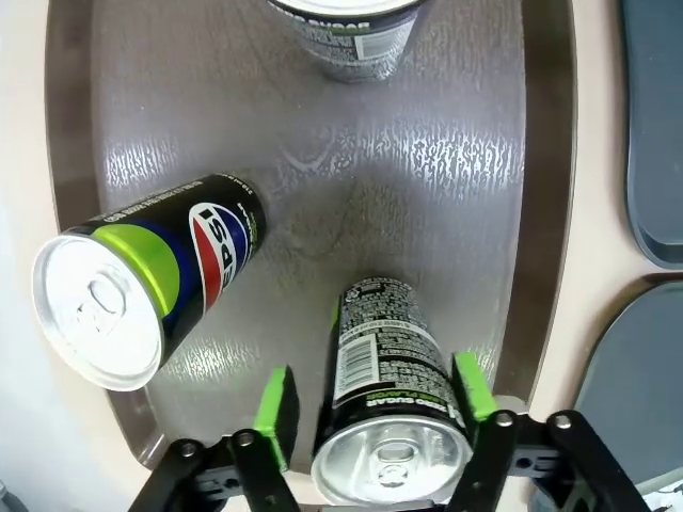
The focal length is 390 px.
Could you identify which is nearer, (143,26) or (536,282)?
(143,26)

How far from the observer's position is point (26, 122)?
7.09 inches

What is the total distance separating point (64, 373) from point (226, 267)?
219mm

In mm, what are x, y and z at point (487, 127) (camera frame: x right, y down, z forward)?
(85, -75, 193)

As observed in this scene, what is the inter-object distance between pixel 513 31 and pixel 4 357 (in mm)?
455

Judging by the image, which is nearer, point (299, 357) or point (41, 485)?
point (299, 357)

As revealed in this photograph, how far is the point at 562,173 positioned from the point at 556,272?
0.062 metres

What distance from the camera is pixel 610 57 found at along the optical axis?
0.574 feet

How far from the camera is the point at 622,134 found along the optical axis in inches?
7.53

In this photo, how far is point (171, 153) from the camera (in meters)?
0.188

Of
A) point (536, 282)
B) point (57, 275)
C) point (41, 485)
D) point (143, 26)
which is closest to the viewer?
point (57, 275)

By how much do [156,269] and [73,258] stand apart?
2.5 centimetres

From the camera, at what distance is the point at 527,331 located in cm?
23.1

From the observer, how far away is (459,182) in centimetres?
20.2

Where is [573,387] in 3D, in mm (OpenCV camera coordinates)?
(189, 97, 254)

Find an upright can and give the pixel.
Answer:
(386, 368)

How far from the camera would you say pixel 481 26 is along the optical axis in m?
0.174

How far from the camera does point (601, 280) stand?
0.226 m
